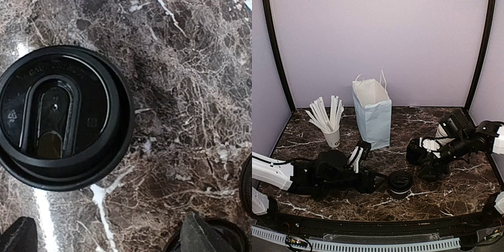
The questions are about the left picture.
What's the straight-line gap from fingertip to the takeout coffee seen at <59, 115>? I need it in meters.

0.066

